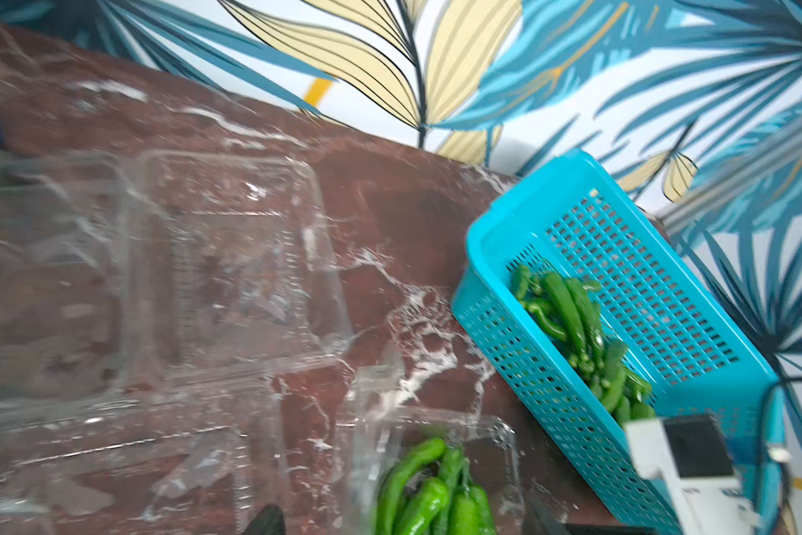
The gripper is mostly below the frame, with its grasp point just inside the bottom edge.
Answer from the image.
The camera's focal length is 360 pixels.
> Distance between end-effector fingertips and the green pepper @ <429, 451> in mm?
218 mm
